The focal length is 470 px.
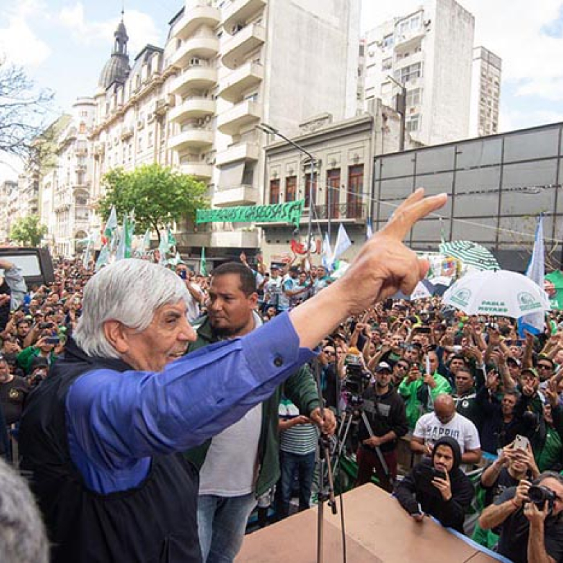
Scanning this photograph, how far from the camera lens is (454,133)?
119ft

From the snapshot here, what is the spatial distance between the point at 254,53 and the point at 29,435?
35.0 meters

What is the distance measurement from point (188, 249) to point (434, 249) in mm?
21275

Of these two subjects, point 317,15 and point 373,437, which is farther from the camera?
point 317,15

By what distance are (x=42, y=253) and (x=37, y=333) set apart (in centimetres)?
531

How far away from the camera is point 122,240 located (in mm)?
13664

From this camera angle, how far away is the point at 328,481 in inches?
91.8

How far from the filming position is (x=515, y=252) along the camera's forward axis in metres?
18.9

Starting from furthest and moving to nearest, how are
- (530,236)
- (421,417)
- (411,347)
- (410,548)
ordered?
1. (530,236)
2. (411,347)
3. (421,417)
4. (410,548)

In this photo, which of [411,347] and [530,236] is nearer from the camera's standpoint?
[411,347]

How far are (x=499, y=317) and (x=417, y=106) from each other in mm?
30120

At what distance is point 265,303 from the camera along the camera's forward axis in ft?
41.8

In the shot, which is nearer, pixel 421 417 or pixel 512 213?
pixel 421 417

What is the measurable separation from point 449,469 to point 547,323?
707cm

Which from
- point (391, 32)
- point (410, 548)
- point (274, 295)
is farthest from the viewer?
point (391, 32)

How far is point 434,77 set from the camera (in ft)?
117

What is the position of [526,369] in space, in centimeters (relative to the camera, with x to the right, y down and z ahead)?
(267, 96, 509)

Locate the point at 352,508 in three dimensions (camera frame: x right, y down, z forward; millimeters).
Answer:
(474, 1515, 3121)

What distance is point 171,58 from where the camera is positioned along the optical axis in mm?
40156

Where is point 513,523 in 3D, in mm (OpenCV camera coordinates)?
(1488, 1554, 3000)

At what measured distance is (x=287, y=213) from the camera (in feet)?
72.2

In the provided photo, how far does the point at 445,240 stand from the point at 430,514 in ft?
63.7

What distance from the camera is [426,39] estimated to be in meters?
37.4
